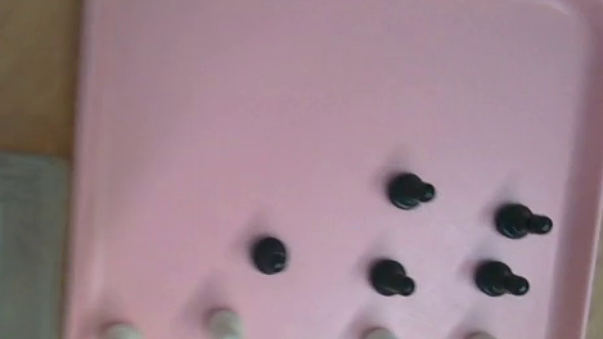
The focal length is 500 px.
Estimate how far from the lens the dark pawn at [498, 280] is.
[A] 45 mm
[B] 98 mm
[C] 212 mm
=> [C]
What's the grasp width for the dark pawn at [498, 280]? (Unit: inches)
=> 0.5 in
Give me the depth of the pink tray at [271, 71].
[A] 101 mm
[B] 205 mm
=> [B]
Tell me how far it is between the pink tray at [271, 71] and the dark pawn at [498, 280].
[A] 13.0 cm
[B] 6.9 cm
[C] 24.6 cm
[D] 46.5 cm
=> [A]
